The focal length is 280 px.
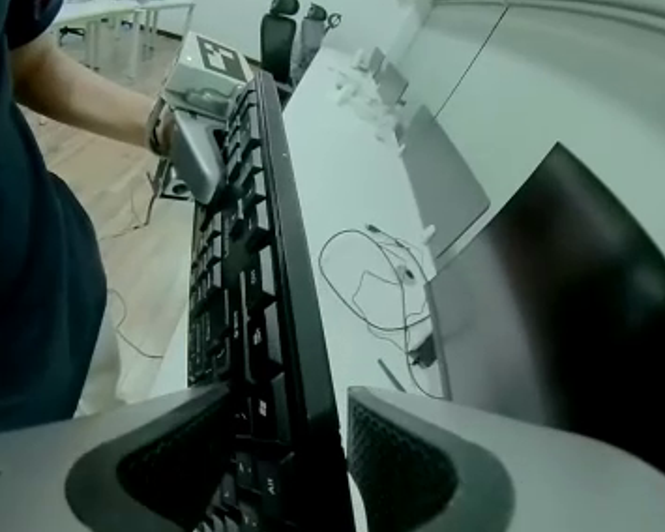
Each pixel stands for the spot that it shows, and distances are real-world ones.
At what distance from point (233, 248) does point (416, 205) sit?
96.5 centimetres

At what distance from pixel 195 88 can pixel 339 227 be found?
57.7 centimetres

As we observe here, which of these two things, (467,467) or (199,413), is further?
(199,413)

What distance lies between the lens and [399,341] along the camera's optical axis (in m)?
0.62

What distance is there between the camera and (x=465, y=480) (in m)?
0.05

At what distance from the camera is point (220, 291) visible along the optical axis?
0.13 m

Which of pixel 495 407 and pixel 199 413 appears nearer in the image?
pixel 199 413

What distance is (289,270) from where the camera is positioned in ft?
0.36

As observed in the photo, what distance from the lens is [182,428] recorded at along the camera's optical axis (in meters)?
0.07

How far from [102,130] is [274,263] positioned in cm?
29.4

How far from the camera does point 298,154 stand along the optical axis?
0.87 metres

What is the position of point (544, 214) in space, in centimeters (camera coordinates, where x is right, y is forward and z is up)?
(30.1, 35.9, 6.7)

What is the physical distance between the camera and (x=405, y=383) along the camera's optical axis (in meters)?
0.57

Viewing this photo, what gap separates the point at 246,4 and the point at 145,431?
3.79 m

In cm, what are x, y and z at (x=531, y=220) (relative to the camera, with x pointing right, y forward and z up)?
(29.3, 38.0, 6.2)

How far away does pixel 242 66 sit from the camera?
0.708 ft

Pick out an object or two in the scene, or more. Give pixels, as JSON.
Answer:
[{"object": "keyboard", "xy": [255, 268]}]

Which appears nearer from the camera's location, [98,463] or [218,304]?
[98,463]
